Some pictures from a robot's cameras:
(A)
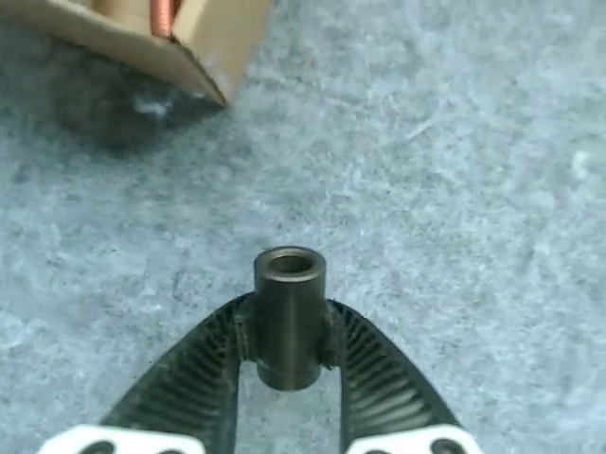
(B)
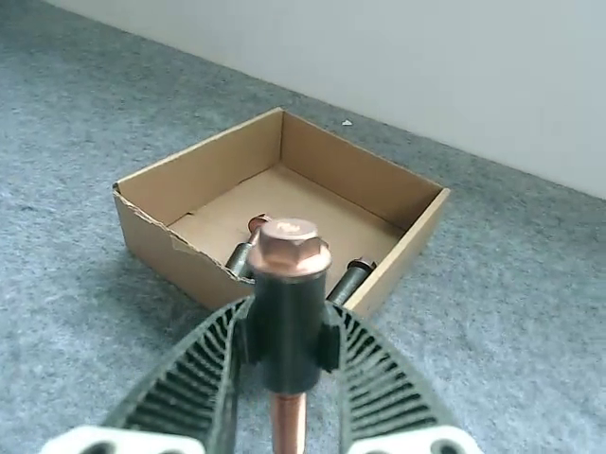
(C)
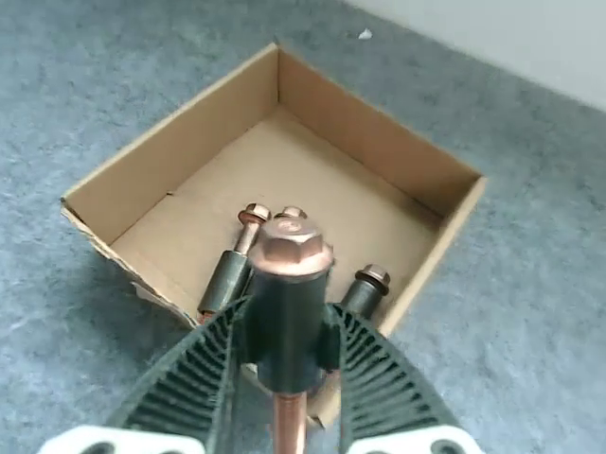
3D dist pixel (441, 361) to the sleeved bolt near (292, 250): 16 cm
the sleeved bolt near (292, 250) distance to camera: 10 cm
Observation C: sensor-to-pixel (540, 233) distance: 27 cm
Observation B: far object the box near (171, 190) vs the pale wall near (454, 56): the pale wall
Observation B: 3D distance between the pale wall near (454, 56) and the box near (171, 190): 28 cm
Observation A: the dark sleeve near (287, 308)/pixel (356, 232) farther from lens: pixel (356, 232)
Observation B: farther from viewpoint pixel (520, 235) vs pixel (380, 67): pixel (380, 67)
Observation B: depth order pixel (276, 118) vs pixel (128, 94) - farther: pixel (128, 94)
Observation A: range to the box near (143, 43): 10 cm
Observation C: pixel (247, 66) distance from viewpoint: 25 cm
